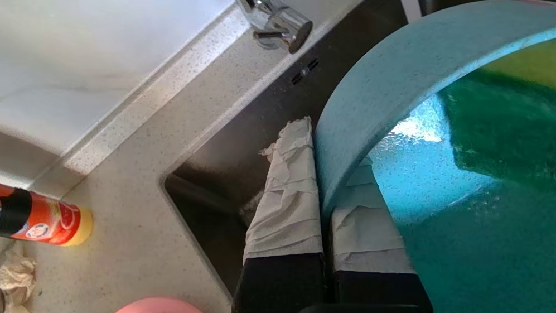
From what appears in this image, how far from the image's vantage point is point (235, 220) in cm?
62.4

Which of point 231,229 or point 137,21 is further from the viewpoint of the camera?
point 231,229

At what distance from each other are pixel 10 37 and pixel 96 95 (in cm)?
11.7

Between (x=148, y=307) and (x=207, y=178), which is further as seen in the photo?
(x=207, y=178)

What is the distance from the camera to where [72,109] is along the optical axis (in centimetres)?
45.8

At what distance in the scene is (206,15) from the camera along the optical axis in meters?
0.483

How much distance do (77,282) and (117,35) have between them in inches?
12.38

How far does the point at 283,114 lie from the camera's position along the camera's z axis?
0.548m

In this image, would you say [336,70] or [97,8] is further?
[336,70]

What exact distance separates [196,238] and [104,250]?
0.433 ft

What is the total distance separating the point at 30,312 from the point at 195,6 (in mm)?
452

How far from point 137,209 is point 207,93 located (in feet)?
0.601

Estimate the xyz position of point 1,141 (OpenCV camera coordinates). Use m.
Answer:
(-0.330, -0.018, 0.429)

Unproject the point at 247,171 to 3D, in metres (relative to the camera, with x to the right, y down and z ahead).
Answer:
(-0.049, 0.024, 0.592)

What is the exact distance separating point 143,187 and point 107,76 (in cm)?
15.1

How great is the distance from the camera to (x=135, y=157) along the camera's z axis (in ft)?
1.675

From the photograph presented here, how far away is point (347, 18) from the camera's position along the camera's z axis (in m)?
0.494

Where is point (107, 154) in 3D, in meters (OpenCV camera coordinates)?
(-0.246, -0.003, 0.524)

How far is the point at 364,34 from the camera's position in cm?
53.5

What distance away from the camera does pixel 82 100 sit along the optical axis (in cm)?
45.7

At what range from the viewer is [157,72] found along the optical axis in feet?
1.626
